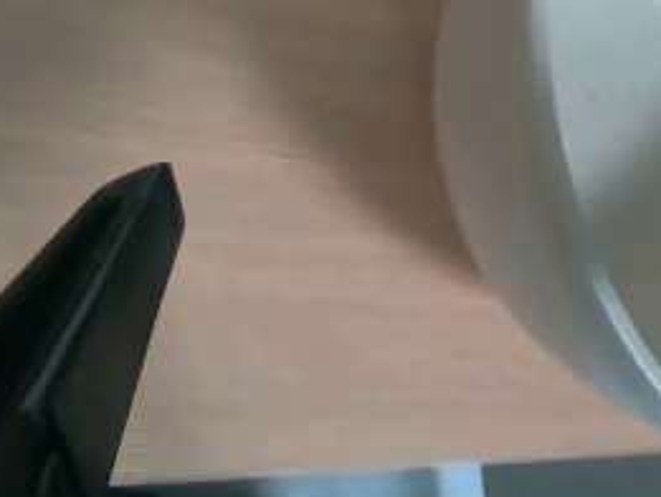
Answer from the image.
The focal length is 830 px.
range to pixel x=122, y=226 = 0.110 m.
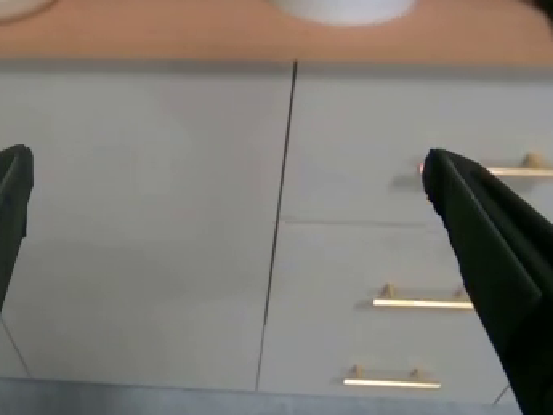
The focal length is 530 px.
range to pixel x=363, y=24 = 0.473 m.
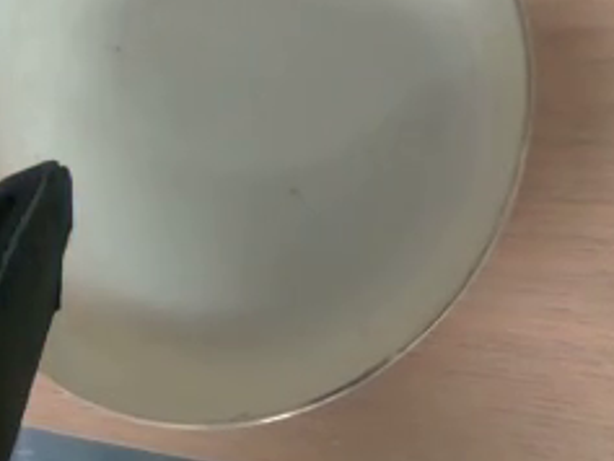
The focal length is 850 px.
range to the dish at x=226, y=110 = 0.251 m.
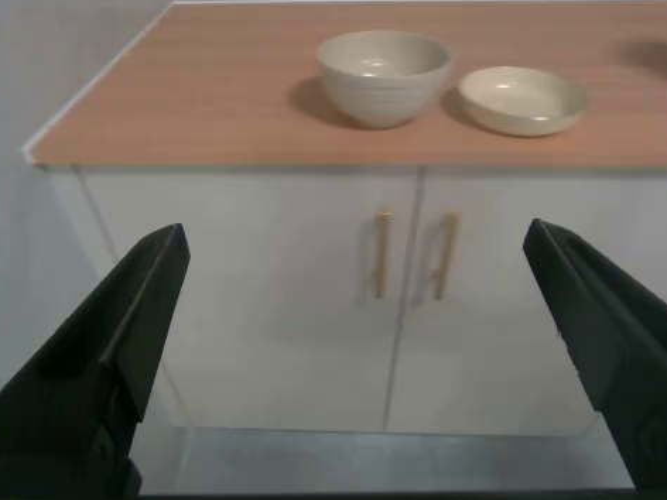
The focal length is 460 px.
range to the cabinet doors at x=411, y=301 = 0.659 m.
